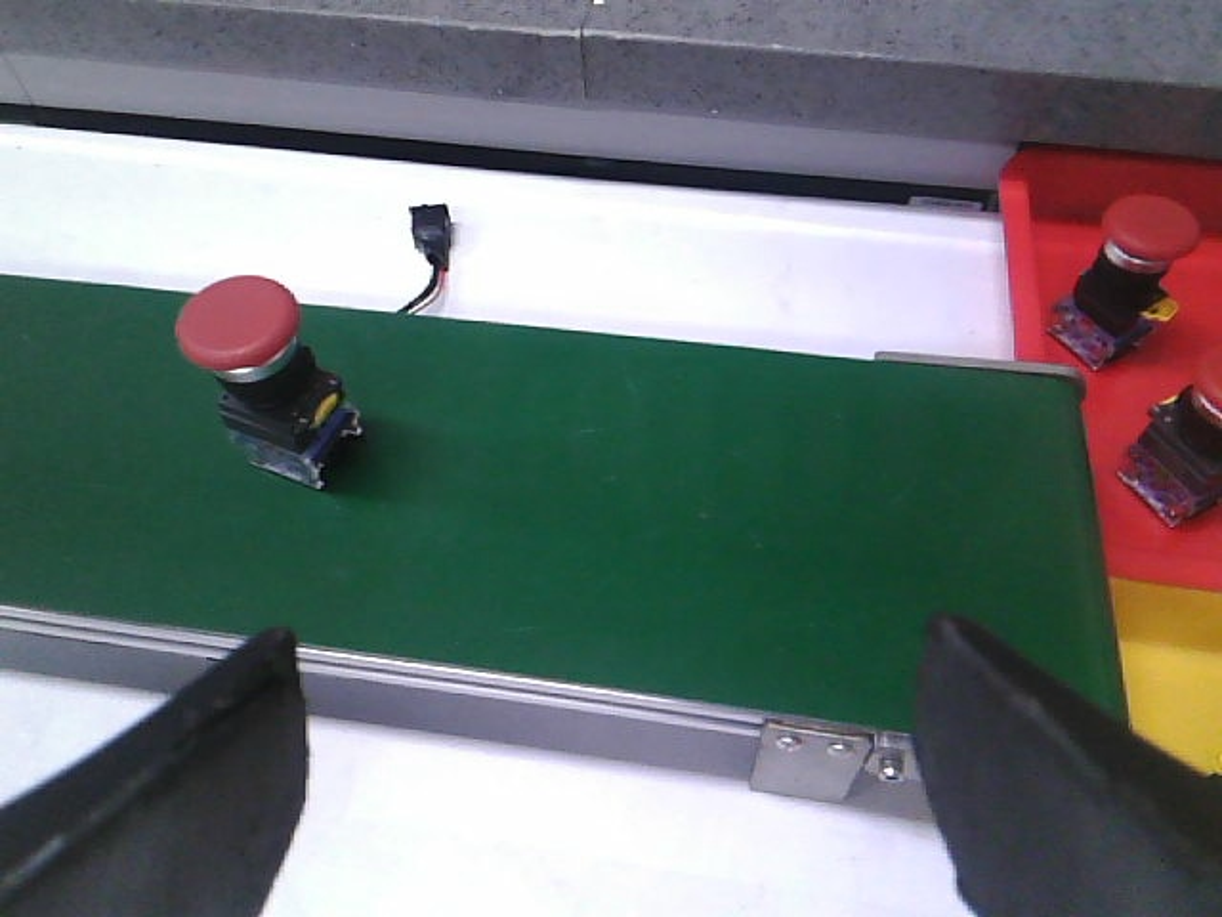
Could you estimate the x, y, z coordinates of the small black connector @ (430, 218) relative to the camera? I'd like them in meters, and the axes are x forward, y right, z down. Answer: [0.508, -0.094, -0.117]
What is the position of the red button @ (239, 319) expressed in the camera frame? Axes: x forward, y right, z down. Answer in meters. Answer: [0.288, -0.111, -0.036]
